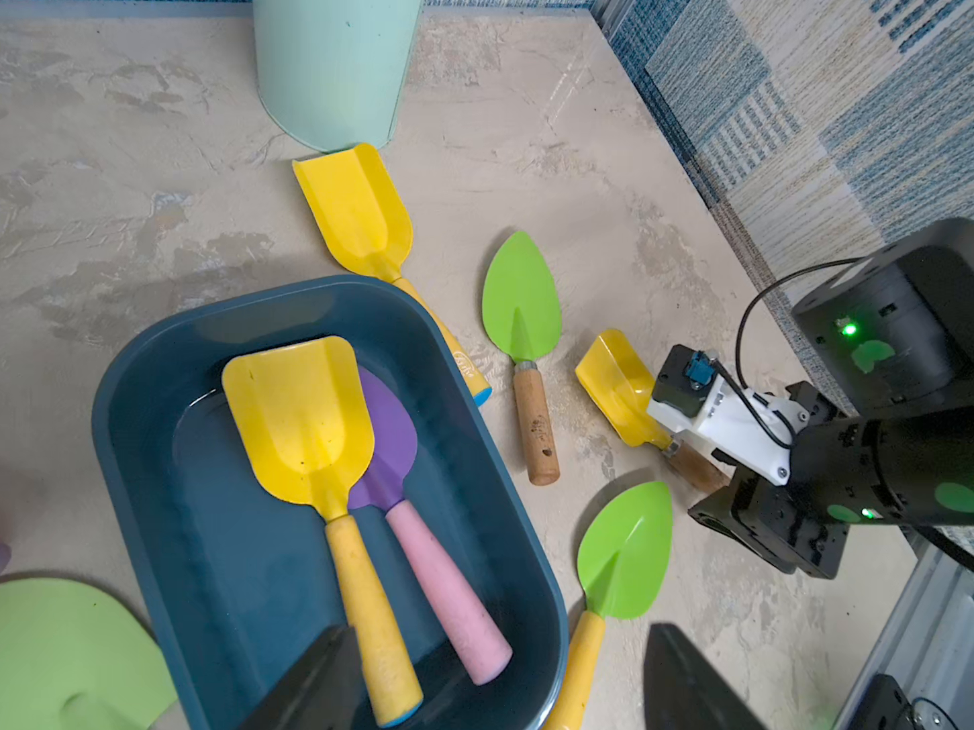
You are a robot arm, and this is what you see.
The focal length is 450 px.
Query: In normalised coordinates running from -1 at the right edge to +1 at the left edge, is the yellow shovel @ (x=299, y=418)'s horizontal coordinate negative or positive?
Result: positive
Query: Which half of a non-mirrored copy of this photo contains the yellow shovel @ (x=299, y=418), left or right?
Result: left
